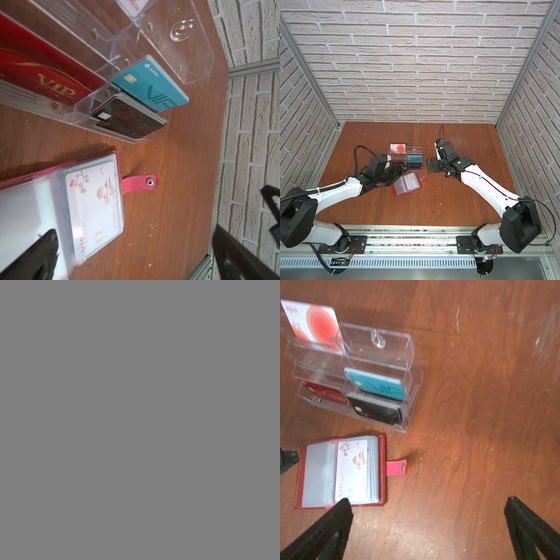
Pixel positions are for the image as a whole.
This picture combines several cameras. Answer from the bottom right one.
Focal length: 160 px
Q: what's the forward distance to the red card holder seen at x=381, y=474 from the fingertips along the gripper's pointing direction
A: about 12.5 centimeters
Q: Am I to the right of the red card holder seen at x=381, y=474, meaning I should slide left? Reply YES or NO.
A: YES
